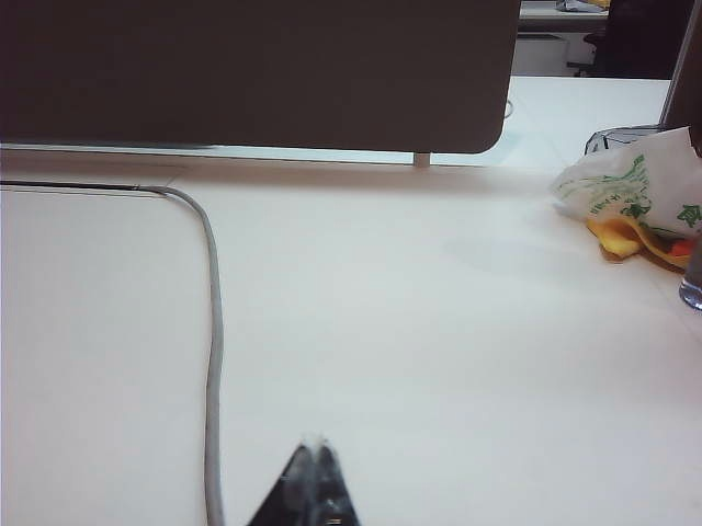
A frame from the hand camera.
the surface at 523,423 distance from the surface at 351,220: 304 mm
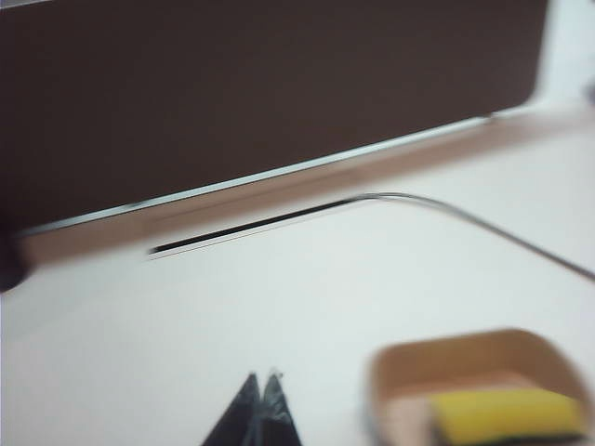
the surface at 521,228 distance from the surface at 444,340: 275 mm
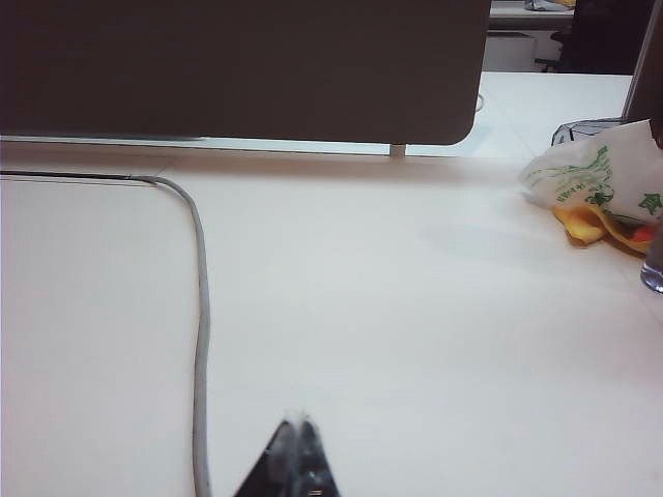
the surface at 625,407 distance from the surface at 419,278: 180 mm
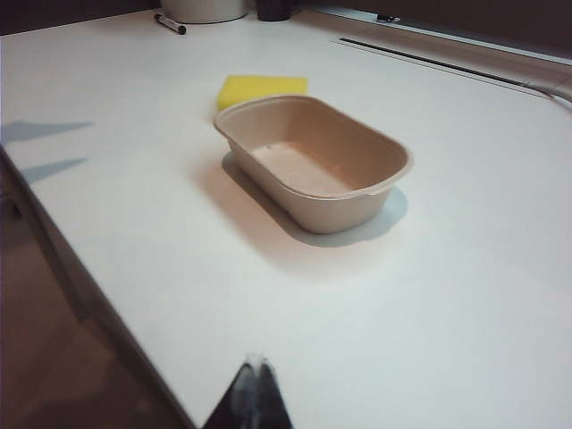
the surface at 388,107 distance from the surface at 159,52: 434 mm
